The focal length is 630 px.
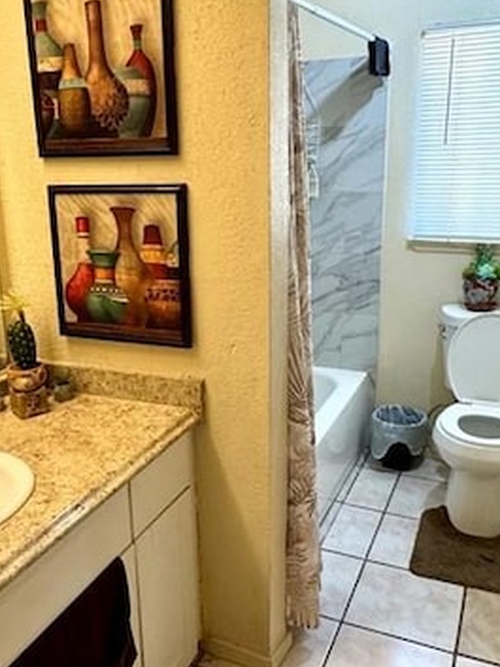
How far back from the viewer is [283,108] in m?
1.69

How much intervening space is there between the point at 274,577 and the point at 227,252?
101 cm

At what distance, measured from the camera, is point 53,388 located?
1.92m

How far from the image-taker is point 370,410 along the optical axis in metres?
3.40

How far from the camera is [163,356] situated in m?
1.86

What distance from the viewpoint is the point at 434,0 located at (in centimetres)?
284

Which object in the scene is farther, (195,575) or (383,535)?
(383,535)

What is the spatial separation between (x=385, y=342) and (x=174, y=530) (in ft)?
6.04

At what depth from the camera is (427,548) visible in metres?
2.64

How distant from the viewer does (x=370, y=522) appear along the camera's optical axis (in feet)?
9.29

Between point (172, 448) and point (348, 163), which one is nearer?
point (172, 448)

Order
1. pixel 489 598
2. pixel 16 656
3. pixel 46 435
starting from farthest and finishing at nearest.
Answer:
1. pixel 489 598
2. pixel 46 435
3. pixel 16 656

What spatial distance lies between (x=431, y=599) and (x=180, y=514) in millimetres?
1112

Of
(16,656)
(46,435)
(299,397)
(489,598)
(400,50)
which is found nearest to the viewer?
(16,656)

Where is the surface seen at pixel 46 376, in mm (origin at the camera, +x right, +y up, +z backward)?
(-626, -134, -1882)

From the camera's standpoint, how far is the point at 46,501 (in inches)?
52.7

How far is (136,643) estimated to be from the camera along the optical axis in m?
1.65

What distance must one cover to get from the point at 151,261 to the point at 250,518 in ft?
2.68

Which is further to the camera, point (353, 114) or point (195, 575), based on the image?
point (353, 114)

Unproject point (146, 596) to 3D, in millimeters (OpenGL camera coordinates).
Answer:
(-284, -705, -1678)

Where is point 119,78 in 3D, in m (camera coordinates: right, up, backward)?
(-0.36, 0.68, -1.67)

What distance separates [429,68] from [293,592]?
2330mm

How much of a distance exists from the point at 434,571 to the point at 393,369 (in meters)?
1.11
